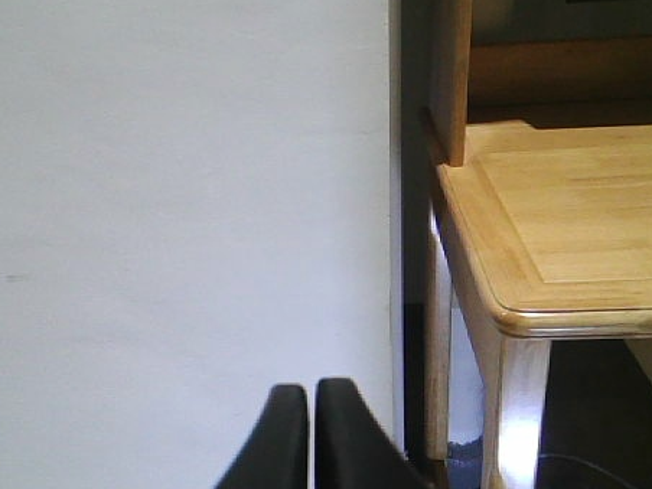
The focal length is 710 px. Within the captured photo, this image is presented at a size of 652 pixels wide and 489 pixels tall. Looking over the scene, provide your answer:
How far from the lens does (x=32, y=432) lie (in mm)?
954

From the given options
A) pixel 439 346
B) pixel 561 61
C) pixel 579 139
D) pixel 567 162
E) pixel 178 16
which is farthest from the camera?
pixel 439 346

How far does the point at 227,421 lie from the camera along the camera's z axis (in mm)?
939

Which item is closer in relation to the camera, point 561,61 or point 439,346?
point 561,61

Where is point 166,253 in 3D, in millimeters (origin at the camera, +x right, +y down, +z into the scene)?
(-185, 10, 829)

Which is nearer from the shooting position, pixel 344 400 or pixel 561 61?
pixel 344 400

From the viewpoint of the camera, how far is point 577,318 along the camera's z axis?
517mm

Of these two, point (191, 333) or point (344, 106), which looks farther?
point (191, 333)

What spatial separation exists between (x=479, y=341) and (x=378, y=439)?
52.6 centimetres

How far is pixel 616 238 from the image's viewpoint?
608 millimetres

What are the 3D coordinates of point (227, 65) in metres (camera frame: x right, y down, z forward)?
(-0.101, -0.182, 0.730)

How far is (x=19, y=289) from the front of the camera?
2.804 ft

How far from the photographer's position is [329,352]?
0.887 metres

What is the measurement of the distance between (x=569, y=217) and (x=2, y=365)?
70.3cm

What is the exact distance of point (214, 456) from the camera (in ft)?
3.172

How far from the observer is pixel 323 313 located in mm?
862

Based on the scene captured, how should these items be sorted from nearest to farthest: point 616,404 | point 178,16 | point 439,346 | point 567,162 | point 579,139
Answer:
point 178,16, point 567,162, point 579,139, point 439,346, point 616,404

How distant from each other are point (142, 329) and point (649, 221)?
1.887ft

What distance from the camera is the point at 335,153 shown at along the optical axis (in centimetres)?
77.0

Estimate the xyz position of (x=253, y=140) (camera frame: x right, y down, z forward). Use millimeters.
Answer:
(-78, -111, 765)

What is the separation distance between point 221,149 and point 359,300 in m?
0.243

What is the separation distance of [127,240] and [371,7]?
37.3cm

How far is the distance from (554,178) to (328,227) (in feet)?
0.804
